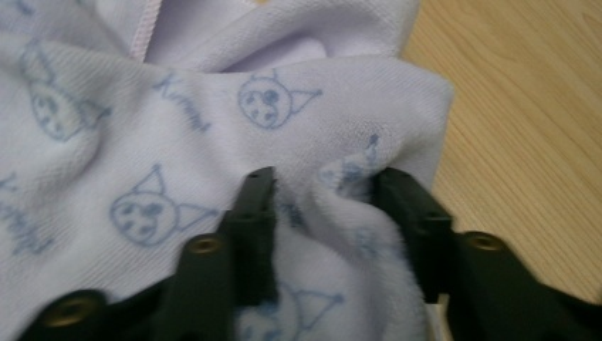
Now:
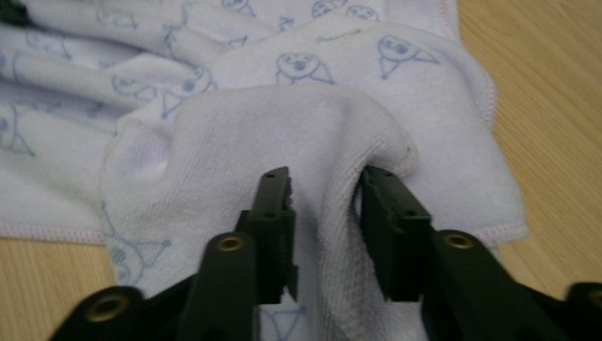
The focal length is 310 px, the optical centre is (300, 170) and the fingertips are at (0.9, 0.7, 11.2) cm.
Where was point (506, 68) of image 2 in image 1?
[503, 105]
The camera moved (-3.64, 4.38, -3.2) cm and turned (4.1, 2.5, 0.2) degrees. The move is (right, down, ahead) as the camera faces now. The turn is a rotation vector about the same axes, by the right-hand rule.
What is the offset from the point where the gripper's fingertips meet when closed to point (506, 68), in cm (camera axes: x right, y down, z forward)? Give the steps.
In image 1: (503, 105)
Lens distortion: small
Without the rotation = (503, 105) rotated by (-4.1, -2.5, -0.2) degrees = (482, 129)
Parallax in y = 129 - 68 = 61 px
Pixels from centre = 129 - 170 = -41 px
Depth = (focal length * move down - pixels from centre * move ahead) / parallax = (310 * 4.38 - (-41) * (-3.2)) / 61 = (1357.8 - 131.2) / 61 = 1226.6 / 61 = 20.1 cm
Right of the camera ~ 13.5 cm
Down from the camera ~ -6.7 cm
From the fingertips = (right, down, depth) - fingertips = (13.5, -6.7, 20.1) - (0.9, 0.7, 11.2) = (12.6, -7.4, 8.9) cm
Would closing now pinch that exact spot? no
